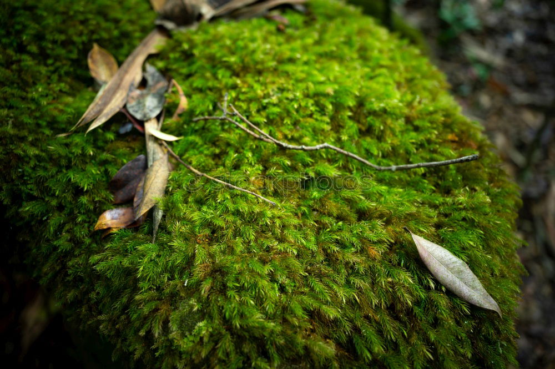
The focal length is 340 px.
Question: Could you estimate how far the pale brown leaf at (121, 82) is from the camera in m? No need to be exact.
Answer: Estimated at 0.27 metres.

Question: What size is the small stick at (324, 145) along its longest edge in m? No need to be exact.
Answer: I make the small stick at (324, 145) about 0.20 metres.

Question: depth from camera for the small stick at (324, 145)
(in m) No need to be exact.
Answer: 0.24 metres, roughly.

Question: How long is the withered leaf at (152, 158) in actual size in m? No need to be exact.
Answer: It's about 0.08 metres long.

